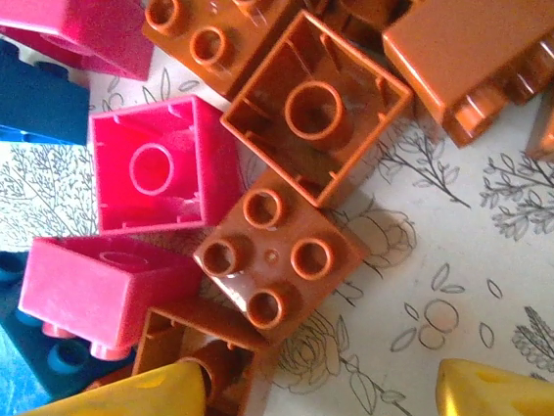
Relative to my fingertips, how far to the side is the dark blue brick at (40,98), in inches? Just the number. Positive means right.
-3.2
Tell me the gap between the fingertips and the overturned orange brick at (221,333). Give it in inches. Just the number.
1.1
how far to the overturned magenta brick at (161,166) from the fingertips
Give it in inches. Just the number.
2.7
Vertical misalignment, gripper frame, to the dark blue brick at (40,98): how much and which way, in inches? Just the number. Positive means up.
2.4
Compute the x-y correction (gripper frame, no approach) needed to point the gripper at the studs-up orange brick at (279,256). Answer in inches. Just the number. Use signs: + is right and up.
[-0.4, 1.1]
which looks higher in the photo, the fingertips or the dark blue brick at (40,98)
The dark blue brick at (40,98)
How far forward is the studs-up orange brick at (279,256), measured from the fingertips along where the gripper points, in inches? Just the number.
0.4
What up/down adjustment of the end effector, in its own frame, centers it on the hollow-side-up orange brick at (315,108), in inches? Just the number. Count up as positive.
2.4
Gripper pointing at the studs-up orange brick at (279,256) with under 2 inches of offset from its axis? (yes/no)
Yes
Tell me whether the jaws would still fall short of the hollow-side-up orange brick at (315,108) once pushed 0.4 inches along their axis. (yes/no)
Yes
